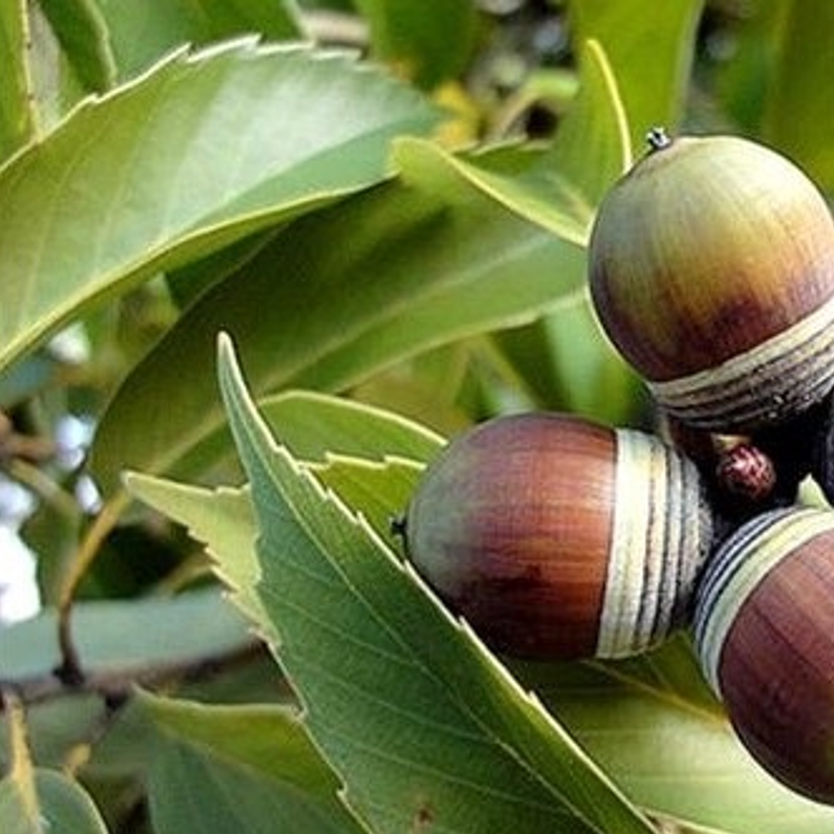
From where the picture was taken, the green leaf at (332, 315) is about 22.5cm away.
